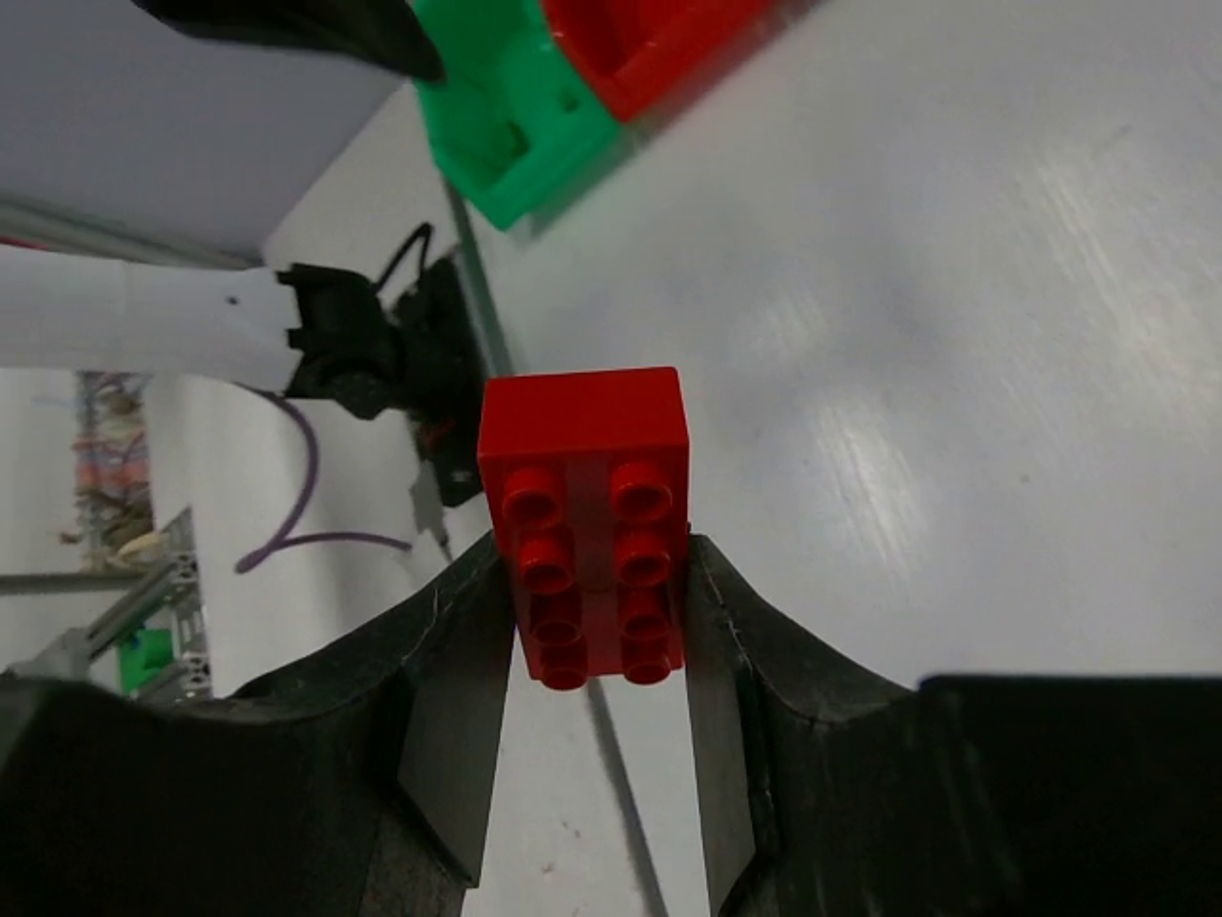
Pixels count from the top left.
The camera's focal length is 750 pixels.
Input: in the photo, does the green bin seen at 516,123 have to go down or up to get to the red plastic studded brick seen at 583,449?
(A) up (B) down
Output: B
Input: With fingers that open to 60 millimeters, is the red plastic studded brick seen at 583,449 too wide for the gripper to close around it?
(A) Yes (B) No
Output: B
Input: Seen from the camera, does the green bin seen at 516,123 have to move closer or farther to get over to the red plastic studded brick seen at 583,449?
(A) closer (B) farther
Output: A
